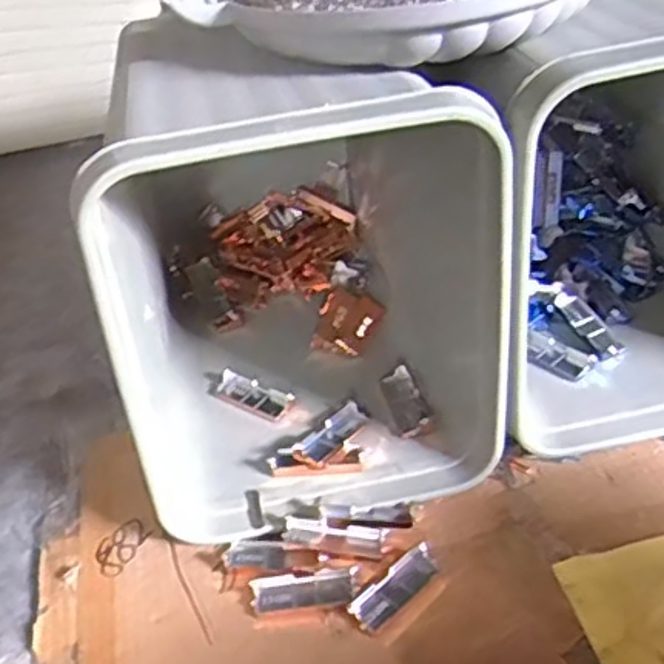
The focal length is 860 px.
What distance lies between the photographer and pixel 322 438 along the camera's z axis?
573 millimetres

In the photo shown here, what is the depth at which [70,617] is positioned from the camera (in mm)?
498

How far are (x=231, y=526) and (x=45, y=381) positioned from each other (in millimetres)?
213

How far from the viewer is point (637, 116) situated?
0.678 m

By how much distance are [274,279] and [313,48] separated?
10.29 inches

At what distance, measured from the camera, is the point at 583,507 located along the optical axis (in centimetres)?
53.4

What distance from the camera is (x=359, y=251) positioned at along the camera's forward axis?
751 millimetres

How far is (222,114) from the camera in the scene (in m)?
0.442

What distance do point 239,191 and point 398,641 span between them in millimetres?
411

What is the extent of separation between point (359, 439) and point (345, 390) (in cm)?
5.4

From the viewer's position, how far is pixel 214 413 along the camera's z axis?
603 millimetres

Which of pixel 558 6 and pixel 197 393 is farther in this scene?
pixel 197 393

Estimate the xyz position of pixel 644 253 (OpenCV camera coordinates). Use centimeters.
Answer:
(24.9, -6.3, 70.0)

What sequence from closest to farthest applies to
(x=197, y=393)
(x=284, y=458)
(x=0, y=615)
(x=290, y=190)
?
(x=0, y=615), (x=284, y=458), (x=197, y=393), (x=290, y=190)

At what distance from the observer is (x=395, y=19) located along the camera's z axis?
43.8cm

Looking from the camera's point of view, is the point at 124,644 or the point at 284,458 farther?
the point at 284,458

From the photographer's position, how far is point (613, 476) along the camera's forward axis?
21.75 inches

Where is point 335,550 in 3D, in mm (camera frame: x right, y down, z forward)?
(2, 129, 515)

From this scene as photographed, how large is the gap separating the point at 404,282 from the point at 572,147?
0.188 m

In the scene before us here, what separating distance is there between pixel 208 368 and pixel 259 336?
51 mm

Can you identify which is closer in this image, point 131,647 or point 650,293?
point 131,647

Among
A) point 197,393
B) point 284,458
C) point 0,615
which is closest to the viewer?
point 0,615

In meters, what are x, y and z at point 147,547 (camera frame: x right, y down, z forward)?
(-0.114, 0.133, 0.532)
